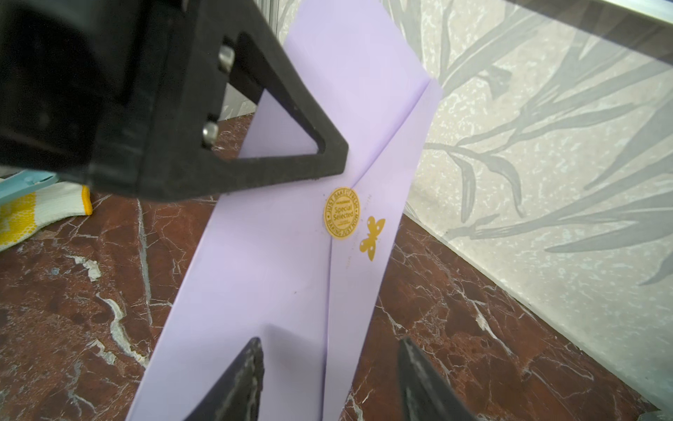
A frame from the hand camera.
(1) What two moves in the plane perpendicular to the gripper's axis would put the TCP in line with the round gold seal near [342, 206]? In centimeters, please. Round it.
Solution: To center the round gold seal near [342, 206] on the tool axis, the gripper moves 1 centimeter right and 4 centimeters up.
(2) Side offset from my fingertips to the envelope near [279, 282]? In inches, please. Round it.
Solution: My estimate is 1 inch left.
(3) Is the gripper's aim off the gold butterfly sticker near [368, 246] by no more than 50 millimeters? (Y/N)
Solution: Y
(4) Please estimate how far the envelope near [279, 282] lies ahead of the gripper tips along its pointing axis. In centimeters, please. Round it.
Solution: Something like 2 centimeters.
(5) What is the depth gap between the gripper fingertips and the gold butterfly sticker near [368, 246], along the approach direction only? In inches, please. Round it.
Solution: Approx. 2 inches.
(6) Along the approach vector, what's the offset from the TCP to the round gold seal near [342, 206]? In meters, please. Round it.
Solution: The round gold seal near [342, 206] is 0.05 meters ahead.
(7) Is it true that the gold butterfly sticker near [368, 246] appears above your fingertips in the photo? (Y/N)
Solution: Y.
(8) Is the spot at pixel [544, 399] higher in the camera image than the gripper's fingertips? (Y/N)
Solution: N.
